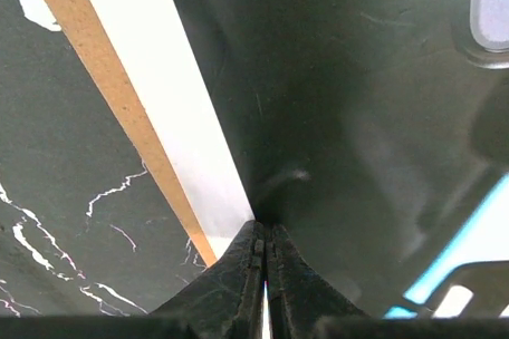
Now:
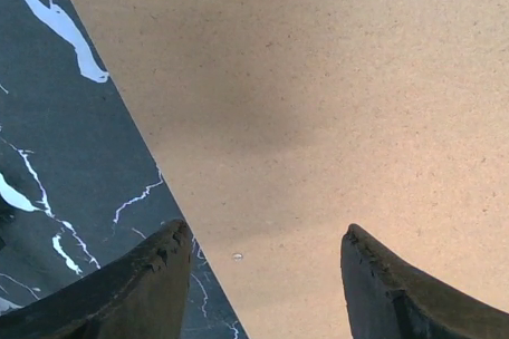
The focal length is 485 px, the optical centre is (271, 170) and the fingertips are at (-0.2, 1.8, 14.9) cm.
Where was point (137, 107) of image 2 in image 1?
[102, 69]
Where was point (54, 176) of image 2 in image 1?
[5, 154]
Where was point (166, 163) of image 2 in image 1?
[149, 148]
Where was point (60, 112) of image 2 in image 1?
[3, 69]
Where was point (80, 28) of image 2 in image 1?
out of view
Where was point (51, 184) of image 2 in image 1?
[3, 163]
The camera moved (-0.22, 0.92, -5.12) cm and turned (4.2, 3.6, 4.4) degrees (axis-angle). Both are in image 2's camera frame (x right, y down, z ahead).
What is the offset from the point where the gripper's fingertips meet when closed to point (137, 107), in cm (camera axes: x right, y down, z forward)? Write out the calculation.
In image 1: (102, 69)
Lens distortion: small
With the camera's turn undone = (102, 69) rotated by (-4.2, -3.6, -4.4) degrees = (63, 118)
Disparity in x = 63 - 137 = -74 px
Pixels from centre = 63 - 271 = -208 px
Depth = (focal length * move right - pixels from centre * move ahead) / disparity = (485 * (-0.22) - (-208) * (-5.12)) / (-74) = (-106.7 - 1064.96) / (-74) = -1171.66 / (-74) = 15.8 cm
Right of the camera = (x - centre x) * depth / focal length = (137 - 271) * 15.8 / 485 = -4.4 cm
Down from the camera = (y - centre y) * depth / focal length = (107 - 170) * 15.8 / 485 = -2.1 cm
From the fingertips = (right, down, depth) - fingertips = (-4.4, -2.1, 15.8) - (-0.2, 1.8, 14.9) = (-4.2, -3.9, 0.9) cm
Between the fingers? no
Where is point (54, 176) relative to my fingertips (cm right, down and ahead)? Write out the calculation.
In image 1: (5, 154)
Lens distortion: small
With the camera's turn undone = (5, 154) rotated by (-4.2, -3.6, -4.4) degrees = (-36, 212)
Disparity in x = -36 - 54 = -90 px
Pixels from centre = -36 - 271 = -307 px
Depth = (focal length * move right - pixels from centre * move ahead) / disparity = (485 * (-0.22) - (-307) * (-5.12)) / (-90) = (-106.7 - 1571.84) / (-90) = -1678.54 / (-90) = 18.7 cm
Right of the camera = (x - centre x) * depth / focal length = (54 - 271) * 18.7 / 485 = -8.4 cm
Down from the camera = (y - centre y) * depth / focal length = (176 - 170) * 18.7 / 485 = 0.2 cm
From the fingertips = (right, down, depth) - fingertips = (-8.4, 0.2, 18.7) - (-0.2, 1.8, 14.9) = (-8.2, -1.6, 3.8) cm
Between the fingers? no
